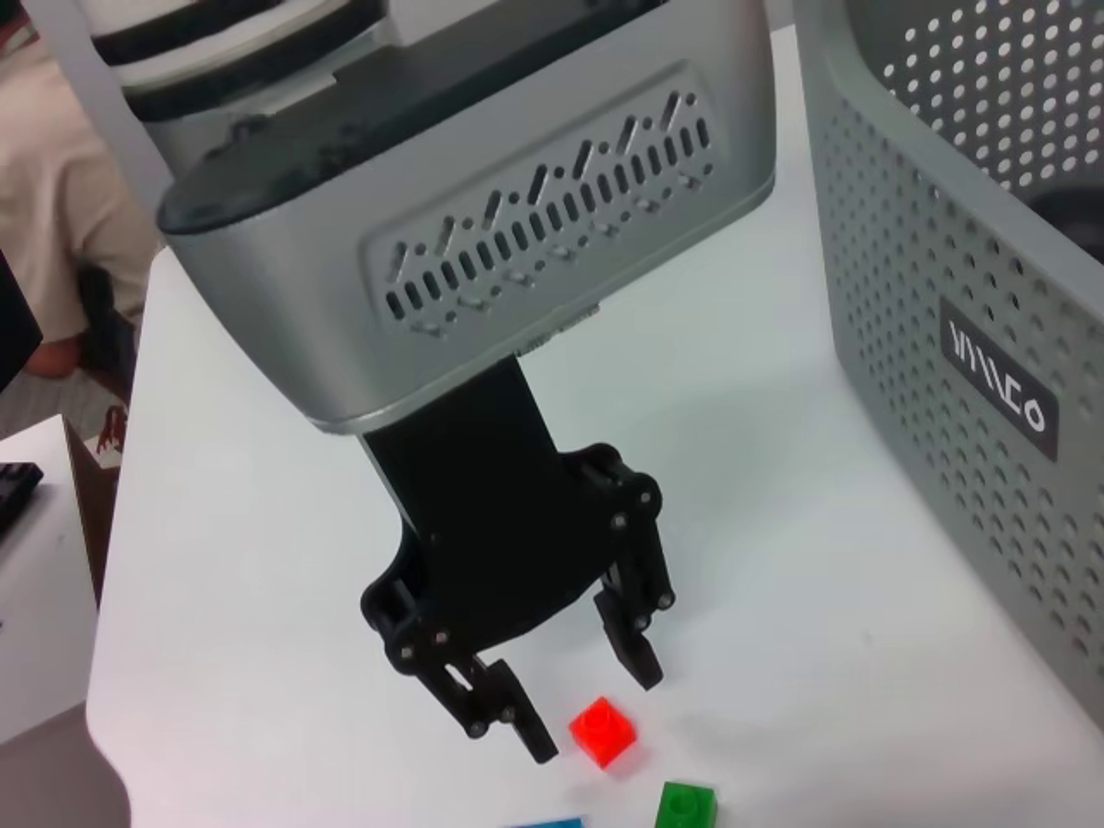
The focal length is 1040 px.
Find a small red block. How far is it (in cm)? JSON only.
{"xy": [599, 728], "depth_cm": 34.2}
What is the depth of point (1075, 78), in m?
0.426
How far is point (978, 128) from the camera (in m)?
0.430
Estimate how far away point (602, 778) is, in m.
0.334
